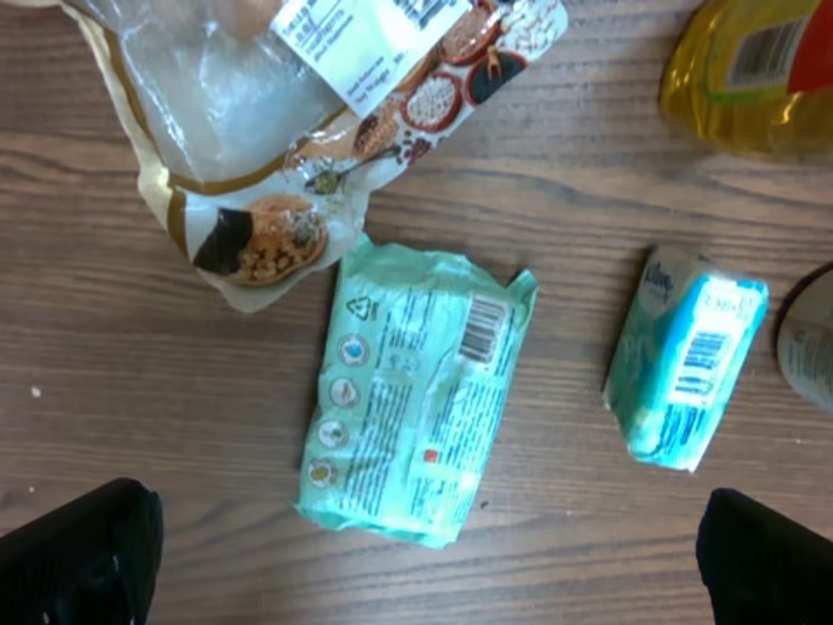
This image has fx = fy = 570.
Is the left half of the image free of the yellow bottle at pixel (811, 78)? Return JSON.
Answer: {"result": "yes"}
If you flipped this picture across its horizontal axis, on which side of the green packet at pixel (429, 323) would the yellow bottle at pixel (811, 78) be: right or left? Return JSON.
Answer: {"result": "right"}
